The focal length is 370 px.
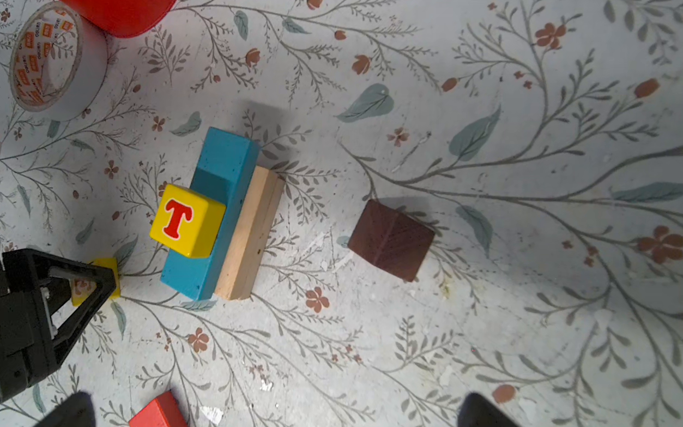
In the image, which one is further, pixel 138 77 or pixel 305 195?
pixel 138 77

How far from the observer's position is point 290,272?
0.749ft

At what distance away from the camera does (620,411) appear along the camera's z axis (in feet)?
0.623

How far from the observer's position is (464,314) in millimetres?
206

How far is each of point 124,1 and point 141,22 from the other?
2.1cm

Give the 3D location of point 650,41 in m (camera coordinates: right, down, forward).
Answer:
(0.143, -0.077, 0.201)

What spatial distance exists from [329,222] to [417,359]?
0.278 feet

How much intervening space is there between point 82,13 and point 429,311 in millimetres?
315

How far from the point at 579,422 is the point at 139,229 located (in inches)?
10.95

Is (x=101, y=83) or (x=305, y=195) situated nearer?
(x=305, y=195)

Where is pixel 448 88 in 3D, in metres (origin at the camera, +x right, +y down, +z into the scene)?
(0.058, -0.066, 0.218)

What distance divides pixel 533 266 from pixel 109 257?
28.0cm

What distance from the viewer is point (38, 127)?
11.50 inches

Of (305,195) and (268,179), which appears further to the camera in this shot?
(305,195)

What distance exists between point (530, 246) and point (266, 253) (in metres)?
0.145

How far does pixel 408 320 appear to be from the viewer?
211mm

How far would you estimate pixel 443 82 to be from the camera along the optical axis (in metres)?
0.219

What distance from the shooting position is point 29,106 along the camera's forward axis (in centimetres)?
26.3

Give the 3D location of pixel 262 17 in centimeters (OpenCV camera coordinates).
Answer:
(-5.7, -12.9, 25.0)

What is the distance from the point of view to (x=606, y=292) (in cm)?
19.5

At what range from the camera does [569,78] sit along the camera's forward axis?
0.678 feet
